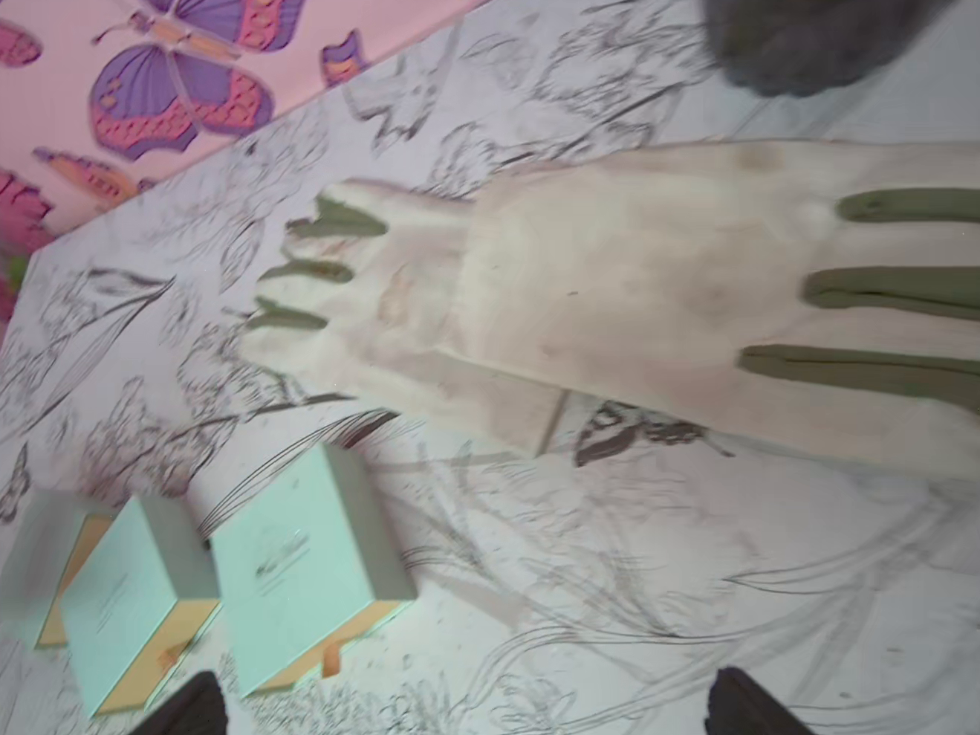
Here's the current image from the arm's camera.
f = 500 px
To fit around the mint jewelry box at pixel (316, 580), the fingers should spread 9.8 cm.
